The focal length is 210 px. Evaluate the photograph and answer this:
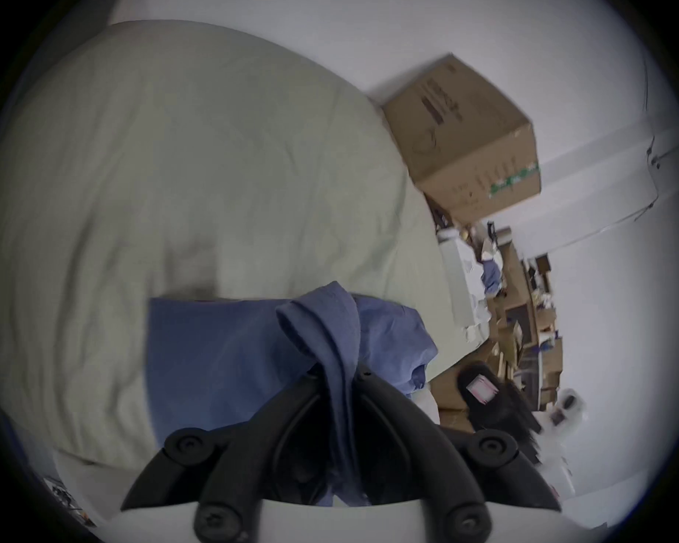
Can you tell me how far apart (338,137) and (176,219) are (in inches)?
16.59

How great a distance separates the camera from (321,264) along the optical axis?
11.79 inches

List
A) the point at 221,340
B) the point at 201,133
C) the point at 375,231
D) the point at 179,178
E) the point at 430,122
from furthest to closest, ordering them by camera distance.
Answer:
the point at 430,122 → the point at 375,231 → the point at 201,133 → the point at 179,178 → the point at 221,340

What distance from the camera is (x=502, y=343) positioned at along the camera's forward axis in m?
1.234

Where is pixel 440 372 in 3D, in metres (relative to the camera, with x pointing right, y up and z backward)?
(0.242, -0.243, -0.429)

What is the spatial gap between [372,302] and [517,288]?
152.3 cm

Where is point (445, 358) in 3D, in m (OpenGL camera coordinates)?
(0.272, -0.224, -0.463)

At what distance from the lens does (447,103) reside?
1.891 ft

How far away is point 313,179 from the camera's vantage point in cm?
34.4

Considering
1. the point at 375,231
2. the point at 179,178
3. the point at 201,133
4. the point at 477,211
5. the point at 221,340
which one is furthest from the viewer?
the point at 477,211

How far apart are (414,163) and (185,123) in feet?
2.400

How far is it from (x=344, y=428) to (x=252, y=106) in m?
0.487

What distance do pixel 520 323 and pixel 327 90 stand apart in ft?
7.433

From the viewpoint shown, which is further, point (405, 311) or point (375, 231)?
point (375, 231)

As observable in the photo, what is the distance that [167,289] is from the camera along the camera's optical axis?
0.163 meters

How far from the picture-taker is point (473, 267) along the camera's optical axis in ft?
1.970

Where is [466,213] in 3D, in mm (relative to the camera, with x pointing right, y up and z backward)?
(613, 282, -872)

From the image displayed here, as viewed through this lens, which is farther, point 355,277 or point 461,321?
point 461,321

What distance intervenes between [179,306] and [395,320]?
29.0 centimetres

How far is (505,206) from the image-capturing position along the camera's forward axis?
788 millimetres

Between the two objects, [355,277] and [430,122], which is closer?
[355,277]

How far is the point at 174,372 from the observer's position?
0.131m

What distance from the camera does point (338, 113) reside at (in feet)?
1.663
